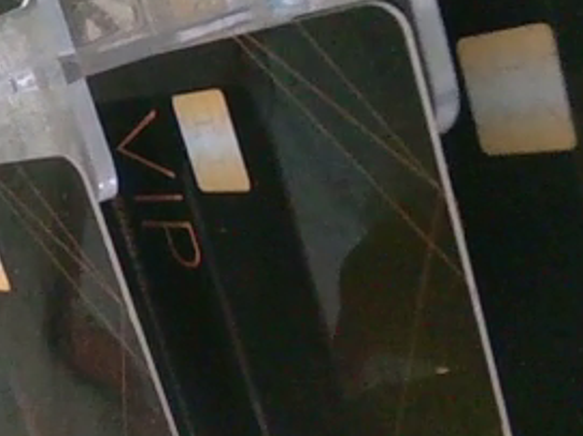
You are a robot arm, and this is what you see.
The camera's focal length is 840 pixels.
Question: The black VIP card at (x=39, y=357) and the spot at pixel (x=564, y=428): which of them is farther from the lens? Return JSON.
Answer: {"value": "black VIP card at (x=39, y=357)"}

Question: Camera distance of the spot at pixel (x=237, y=432)? Answer in millimeters. Return JSON.
Answer: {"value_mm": 97}

Question: How far does the camera sit from the spot at pixel (x=360, y=179)? Answer in millimeters. Return JSON.
Answer: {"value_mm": 76}

